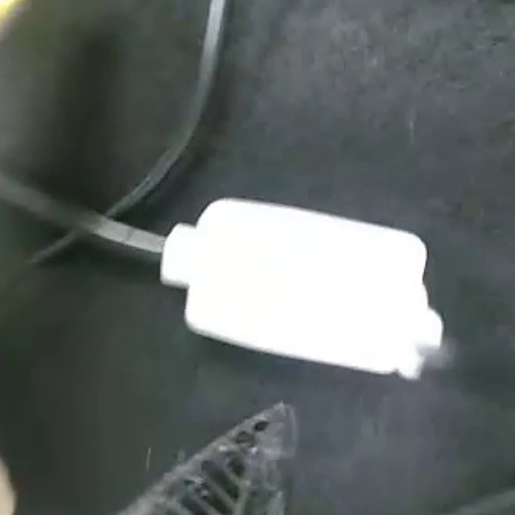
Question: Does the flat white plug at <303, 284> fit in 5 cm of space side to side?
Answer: Yes

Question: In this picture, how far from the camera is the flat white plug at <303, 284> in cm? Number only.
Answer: 15

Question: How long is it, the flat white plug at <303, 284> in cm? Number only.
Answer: 6

